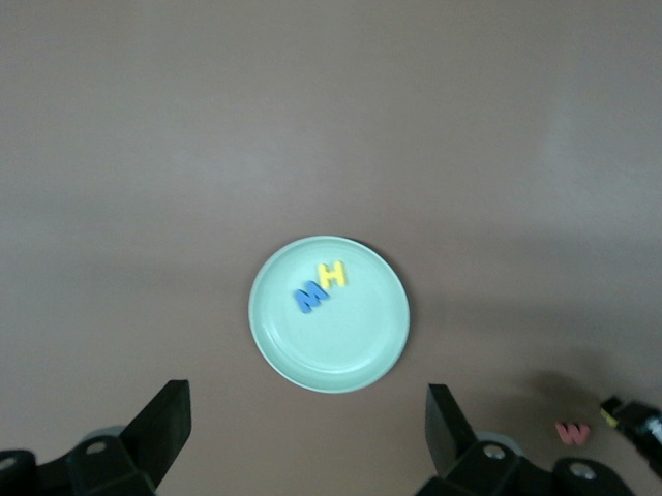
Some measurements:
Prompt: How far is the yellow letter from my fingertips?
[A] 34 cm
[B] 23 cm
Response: [A] 34 cm

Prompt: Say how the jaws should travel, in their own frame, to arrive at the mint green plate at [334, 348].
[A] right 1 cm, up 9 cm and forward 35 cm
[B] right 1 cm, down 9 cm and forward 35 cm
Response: [B] right 1 cm, down 9 cm and forward 35 cm

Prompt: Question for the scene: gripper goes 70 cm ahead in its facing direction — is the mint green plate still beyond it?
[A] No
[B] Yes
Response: [A] No

